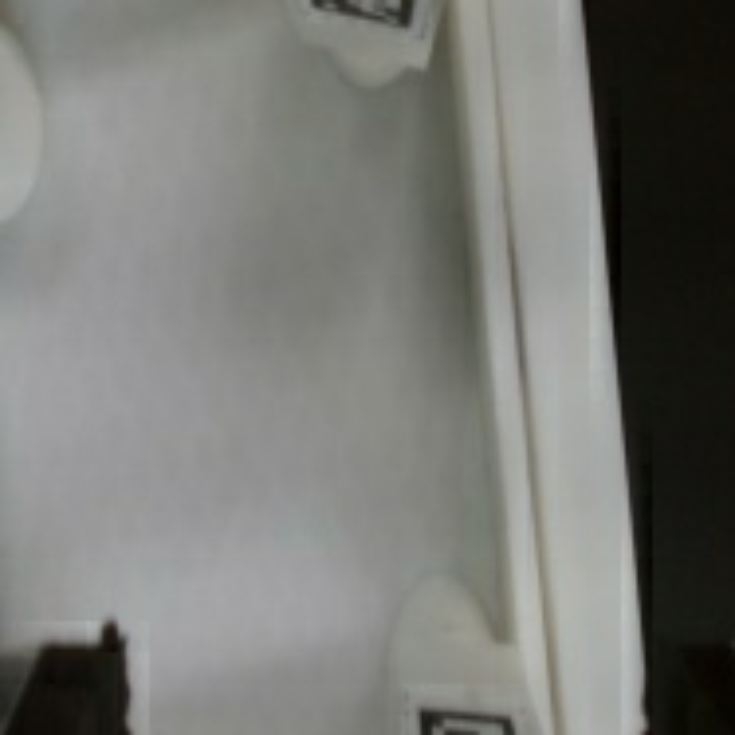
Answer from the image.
The camera is separated from pixel (367,567) by 18.5cm.
The estimated depth of pixel (123,218) from the camera is 18.1cm.
In this image, the depth of pixel (1,430) is roughly 18.6cm.
In this image, the depth of pixel (347,339) is roughly 18.1cm.
